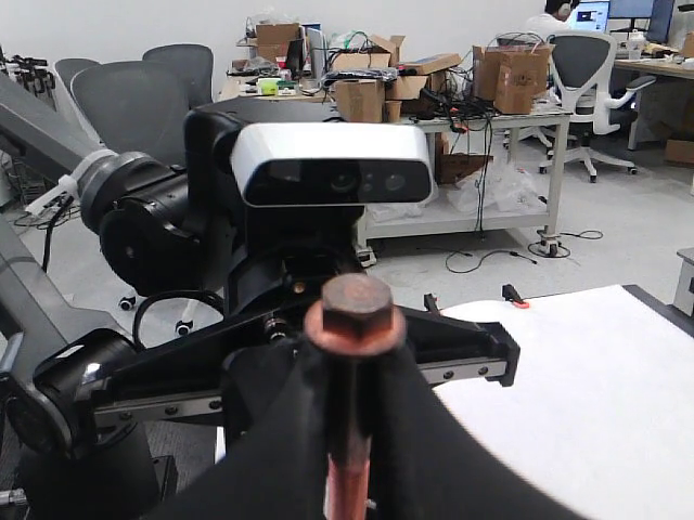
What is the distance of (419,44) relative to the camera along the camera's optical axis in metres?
4.244

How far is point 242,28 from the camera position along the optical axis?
408.7cm

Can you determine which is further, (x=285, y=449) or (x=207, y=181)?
(x=207, y=181)

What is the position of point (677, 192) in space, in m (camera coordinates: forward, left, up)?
(3.461, -2.119, 0.284)

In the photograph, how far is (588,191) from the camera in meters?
3.570

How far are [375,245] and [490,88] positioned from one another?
1010 millimetres

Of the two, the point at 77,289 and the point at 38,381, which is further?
the point at 77,289

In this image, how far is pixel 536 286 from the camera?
2416 mm

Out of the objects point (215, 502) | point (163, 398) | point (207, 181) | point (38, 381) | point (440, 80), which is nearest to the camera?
point (215, 502)

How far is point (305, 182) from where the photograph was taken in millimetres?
183

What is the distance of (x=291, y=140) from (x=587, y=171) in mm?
4201

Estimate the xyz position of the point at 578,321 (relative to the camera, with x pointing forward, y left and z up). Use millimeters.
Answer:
(734, -314, -118)

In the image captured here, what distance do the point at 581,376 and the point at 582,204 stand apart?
2983mm

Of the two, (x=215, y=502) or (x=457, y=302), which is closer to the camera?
(x=215, y=502)

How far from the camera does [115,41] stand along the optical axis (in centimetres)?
388.6

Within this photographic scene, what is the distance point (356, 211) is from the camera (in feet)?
0.697

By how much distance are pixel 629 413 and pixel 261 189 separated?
1.789ft

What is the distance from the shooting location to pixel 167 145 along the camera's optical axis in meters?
2.414

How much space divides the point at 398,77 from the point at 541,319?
1977mm

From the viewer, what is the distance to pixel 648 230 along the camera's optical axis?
2929 mm

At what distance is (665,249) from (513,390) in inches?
99.25

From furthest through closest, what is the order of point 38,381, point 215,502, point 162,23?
1. point 162,23
2. point 38,381
3. point 215,502

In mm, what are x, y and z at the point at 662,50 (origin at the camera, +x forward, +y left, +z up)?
(3998, -2335, 1398)
